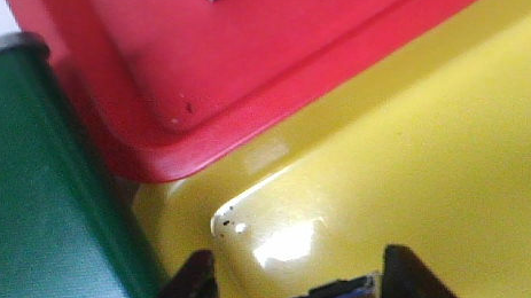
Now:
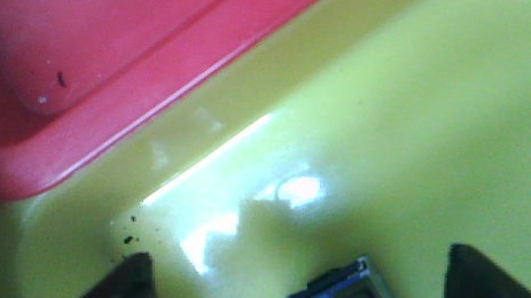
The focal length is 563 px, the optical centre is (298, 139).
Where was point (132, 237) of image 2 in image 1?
[229, 221]
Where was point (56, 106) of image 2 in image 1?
[184, 125]
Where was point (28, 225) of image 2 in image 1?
[170, 199]
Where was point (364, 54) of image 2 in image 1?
[403, 103]
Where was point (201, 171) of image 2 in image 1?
[281, 179]
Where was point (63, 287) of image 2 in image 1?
[187, 245]
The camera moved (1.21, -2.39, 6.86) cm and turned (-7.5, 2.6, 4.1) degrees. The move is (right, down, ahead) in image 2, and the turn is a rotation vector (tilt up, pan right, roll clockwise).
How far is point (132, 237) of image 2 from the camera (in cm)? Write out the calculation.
In image 1: (229, 221)
Lens distortion: small
Without the rotation = (229, 221) rotated by (7.5, -2.6, -4.1) degrees = (207, 153)
Disparity in y = 153 - 237 = -84 px
Pixels from centre = 153 - 139 = 14 px
Depth = (focal length * move down - pixels from centre * move ahead) / disparity = (563 * (-2.39) - 14 * 6.86) / (-84) = (-1345.57 - 96.04) / (-84) = -1441.61 / (-84) = 17.2 cm
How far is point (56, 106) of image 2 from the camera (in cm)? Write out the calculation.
In image 1: (184, 125)
Lens distortion: small
Without the rotation = (184, 125) rotated by (7.5, -2.6, -4.1) degrees = (152, 59)
Disparity in x = 152 - 56 = 96 px
Pixels from centre = 152 - 298 = -146 px
Depth = (focal length * move right - pixels from centre * move ahead) / disparity = (563 * 1.21 - (-146) * 6.86) / 96 = (681.23 - (-1001.56)) / 96 = 1682.79 / 96 = 17.5 cm
